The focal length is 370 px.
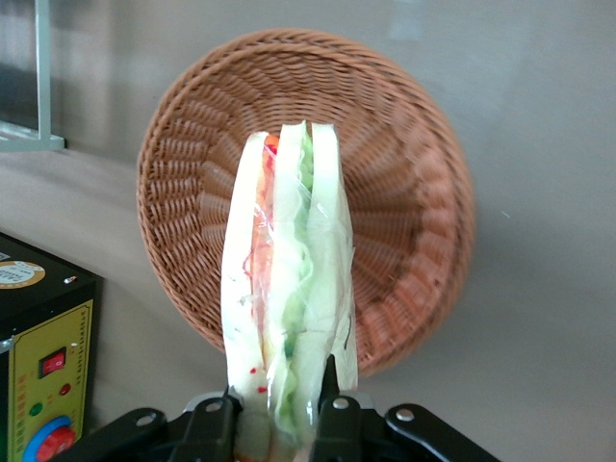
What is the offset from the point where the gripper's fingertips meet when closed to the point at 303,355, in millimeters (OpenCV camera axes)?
(10, -11, -34)

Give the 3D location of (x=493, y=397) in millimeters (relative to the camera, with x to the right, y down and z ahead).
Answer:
(172, 151, 350)

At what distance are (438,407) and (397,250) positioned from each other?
0.171m

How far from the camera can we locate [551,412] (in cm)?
33.7

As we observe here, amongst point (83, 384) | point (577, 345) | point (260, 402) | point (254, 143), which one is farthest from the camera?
point (83, 384)

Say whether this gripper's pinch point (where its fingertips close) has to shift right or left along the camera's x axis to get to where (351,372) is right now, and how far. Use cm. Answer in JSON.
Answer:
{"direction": "right", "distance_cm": 2.9}

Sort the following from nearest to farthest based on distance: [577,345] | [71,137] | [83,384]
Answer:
1. [577,345]
2. [71,137]
3. [83,384]

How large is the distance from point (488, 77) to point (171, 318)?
408 millimetres

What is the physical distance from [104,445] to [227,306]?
0.185 feet

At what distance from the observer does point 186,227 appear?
0.380 metres

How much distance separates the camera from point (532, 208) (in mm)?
302

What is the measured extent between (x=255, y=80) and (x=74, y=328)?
14.25 inches

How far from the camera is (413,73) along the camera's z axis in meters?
0.304

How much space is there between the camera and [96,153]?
16.56 inches

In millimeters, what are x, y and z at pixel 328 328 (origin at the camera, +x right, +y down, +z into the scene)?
(7, 34, 137)

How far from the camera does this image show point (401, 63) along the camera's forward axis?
1.001 feet

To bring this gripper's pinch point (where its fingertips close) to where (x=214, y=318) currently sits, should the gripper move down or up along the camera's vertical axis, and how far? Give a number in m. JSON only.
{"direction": "down", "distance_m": 0.029}

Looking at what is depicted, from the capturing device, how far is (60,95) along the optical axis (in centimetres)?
41.7

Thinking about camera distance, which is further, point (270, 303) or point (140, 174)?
point (140, 174)

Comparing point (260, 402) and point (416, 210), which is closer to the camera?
point (260, 402)

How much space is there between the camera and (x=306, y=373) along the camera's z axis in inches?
4.99

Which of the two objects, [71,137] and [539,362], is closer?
[539,362]

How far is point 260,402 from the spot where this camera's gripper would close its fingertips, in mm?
40

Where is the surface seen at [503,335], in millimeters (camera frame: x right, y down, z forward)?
(173, 89, 333)

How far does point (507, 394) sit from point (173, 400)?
1.279 ft

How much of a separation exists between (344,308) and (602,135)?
262mm

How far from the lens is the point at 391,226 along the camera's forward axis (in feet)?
1.068
